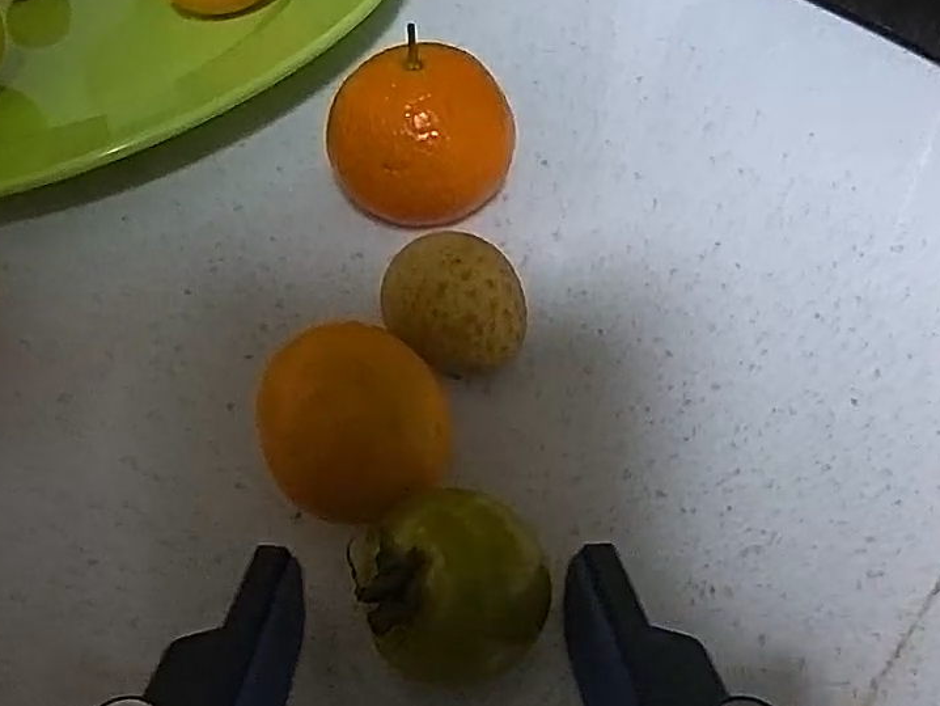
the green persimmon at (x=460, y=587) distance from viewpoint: 11 cm.
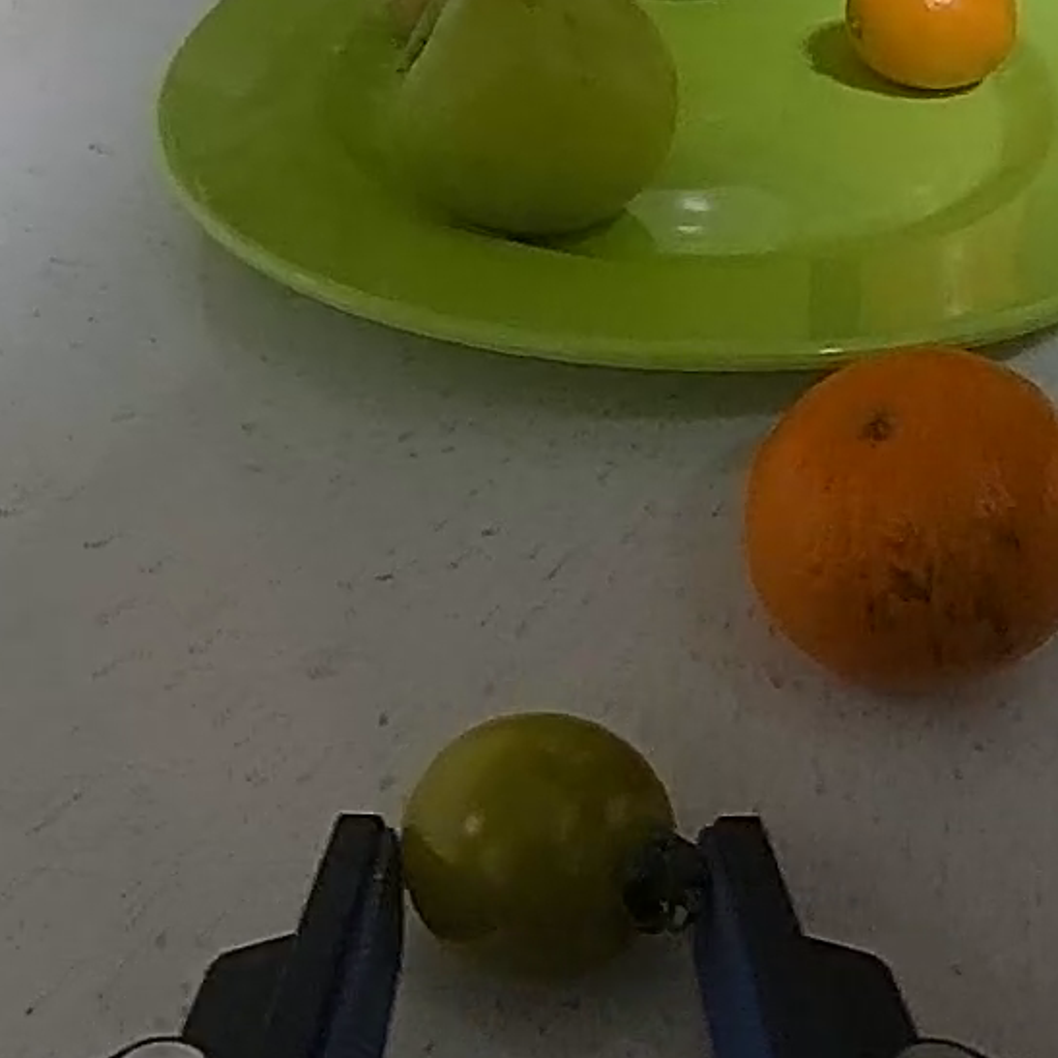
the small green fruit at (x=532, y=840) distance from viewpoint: 11 cm.
